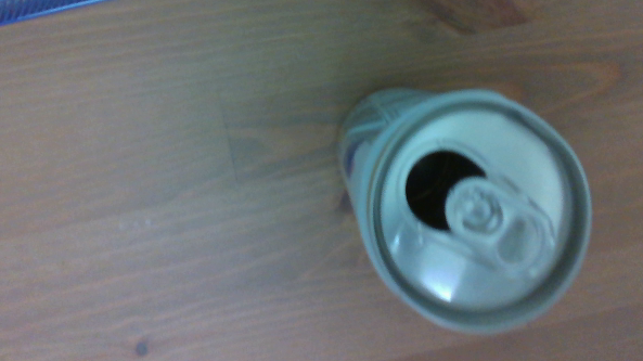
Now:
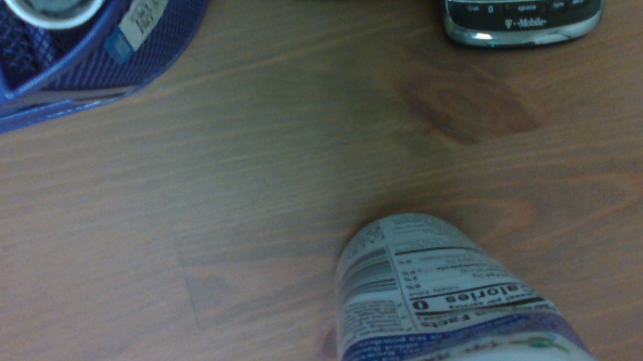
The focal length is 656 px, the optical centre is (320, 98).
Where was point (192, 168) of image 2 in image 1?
[237, 45]
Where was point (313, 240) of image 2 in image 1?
[336, 110]
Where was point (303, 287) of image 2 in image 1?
[325, 150]
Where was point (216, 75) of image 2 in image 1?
out of view
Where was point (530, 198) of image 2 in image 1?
[518, 82]
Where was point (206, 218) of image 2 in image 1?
[247, 88]
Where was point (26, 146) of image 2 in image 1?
[100, 21]
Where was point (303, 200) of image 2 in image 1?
[328, 76]
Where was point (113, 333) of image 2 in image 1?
[166, 181]
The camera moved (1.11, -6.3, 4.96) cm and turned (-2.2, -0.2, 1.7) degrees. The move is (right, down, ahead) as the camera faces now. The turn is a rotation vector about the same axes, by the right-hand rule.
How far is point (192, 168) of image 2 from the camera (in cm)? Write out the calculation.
Same point in image 1: (237, 45)
Lens distortion: small
Without the rotation = (237, 45) rotated by (2.2, 0.2, -1.7) degrees = (237, 22)
Shift in y = 22 − 168 = -146 px
Pixels from centre = 22 − 98 = -76 px
Depth = (focal length × move down − pixels from centre × move ahead) ÷ shift = (656 × (-6.3) − (-76) × 4.96) ÷ (-146) = (-4132.8 − (-376.96)) ÷ (-146) = -3755.84 ÷ (-146) = 25.7 cm
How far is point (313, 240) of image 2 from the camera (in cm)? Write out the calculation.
Same point in image 1: (336, 110)
Lens distortion: small
Without the rotation = (336, 110) rotated by (2.2, 0.2, -1.7) degrees = (338, 84)
Shift in y = 84 − 240 = -156 px
Pixels from centre = 84 − 98 = -14 px
Depth = (focal length × move down − pixels from centre × move ahead) ÷ shift = (656 × (-6.3) − (-14) × 4.96) ÷ (-156) = (-4132.8 − (-69.44)) ÷ (-156) = -4063.36 ÷ (-156) = 26.0 cm
